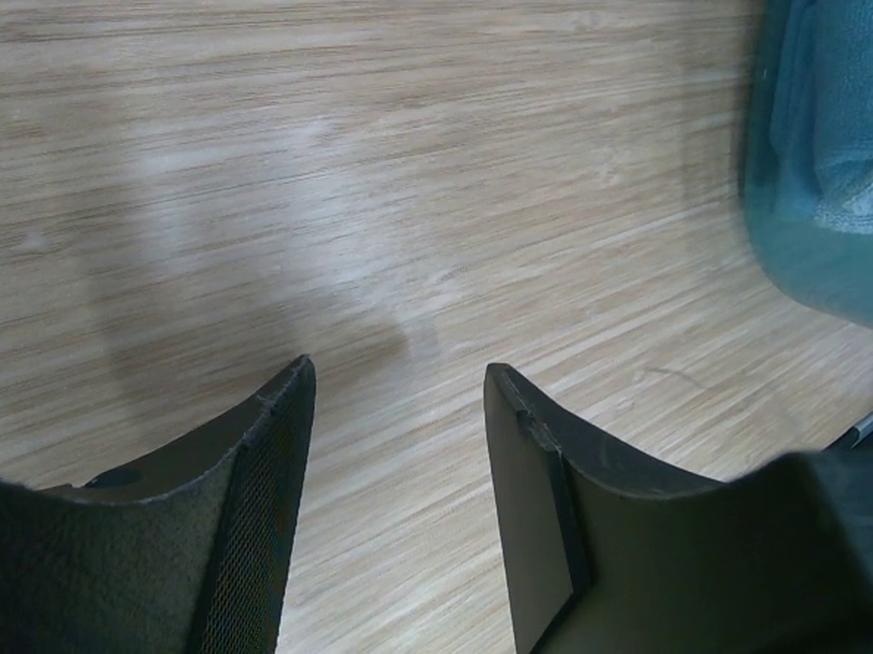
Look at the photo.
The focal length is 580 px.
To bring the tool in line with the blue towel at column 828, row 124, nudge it right.
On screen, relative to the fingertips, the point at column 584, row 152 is higher.
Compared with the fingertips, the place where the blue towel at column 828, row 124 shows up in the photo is higher.
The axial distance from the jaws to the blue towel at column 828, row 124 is 10.2 cm.
